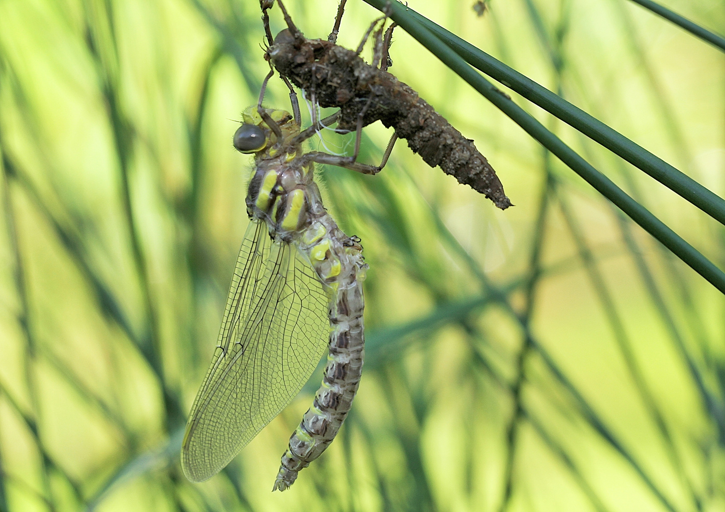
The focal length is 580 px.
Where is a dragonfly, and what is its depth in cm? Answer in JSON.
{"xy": [283, 305], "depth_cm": 8.8}
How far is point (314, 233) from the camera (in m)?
0.082
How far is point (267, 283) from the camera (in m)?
0.086
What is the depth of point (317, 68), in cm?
5.6
